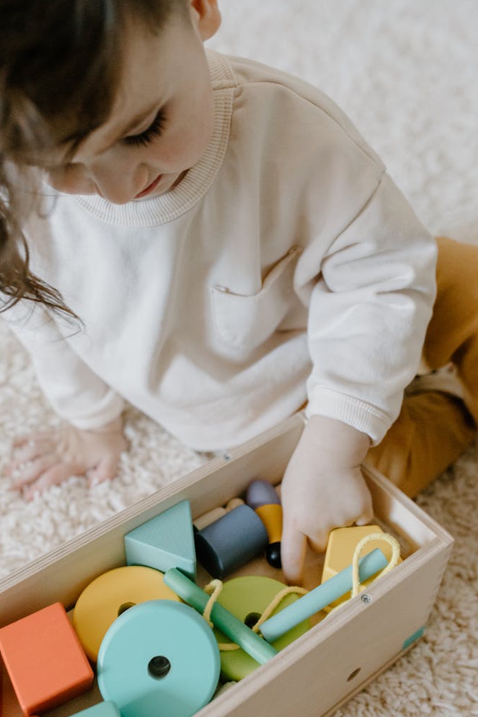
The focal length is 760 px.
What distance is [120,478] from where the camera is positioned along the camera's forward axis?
856 mm

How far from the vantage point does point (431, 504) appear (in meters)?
0.82

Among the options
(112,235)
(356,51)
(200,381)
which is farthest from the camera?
(356,51)

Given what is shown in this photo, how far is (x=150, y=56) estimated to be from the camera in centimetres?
43

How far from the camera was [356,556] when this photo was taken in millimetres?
600

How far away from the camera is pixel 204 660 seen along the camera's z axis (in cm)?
55

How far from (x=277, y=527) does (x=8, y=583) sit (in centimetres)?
24

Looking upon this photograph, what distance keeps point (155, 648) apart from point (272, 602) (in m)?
0.11

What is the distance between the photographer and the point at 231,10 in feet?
5.06

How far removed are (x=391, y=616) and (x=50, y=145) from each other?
434mm

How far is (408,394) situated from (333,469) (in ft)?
0.88

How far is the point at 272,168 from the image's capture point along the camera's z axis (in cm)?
62

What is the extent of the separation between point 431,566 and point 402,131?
2.75 feet

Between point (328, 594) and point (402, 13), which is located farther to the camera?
point (402, 13)

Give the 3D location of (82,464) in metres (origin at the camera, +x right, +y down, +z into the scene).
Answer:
(-0.18, 0.12, 0.86)

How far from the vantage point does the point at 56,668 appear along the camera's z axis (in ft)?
1.81

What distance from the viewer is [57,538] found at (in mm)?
800

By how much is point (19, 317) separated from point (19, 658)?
32 cm

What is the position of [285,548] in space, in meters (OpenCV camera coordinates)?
(0.04, 0.17, 0.66)

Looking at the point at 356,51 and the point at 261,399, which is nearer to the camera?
the point at 261,399

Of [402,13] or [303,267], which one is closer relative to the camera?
[303,267]

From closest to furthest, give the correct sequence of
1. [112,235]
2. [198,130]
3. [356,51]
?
[198,130] < [112,235] < [356,51]

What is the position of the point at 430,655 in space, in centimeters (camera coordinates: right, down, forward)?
(18, 27, 70)
